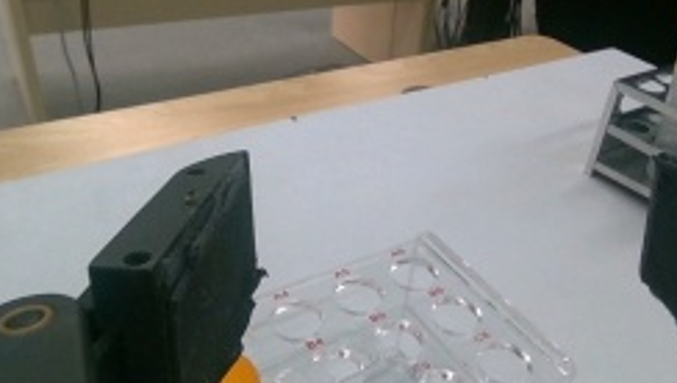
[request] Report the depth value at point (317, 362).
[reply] Roughly 0.184 meters
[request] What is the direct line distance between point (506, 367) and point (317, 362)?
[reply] Roughly 0.059 meters
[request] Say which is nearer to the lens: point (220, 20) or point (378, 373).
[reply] Point (378, 373)
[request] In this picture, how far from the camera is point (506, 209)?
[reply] Roughly 0.374 meters
